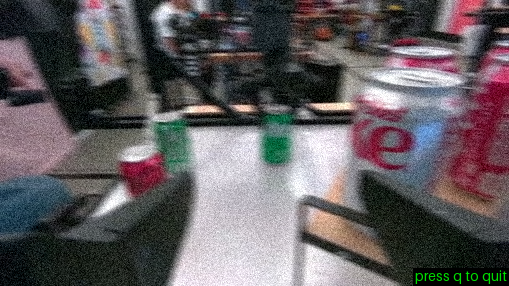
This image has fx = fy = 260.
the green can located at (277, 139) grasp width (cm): 6
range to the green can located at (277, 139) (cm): 56
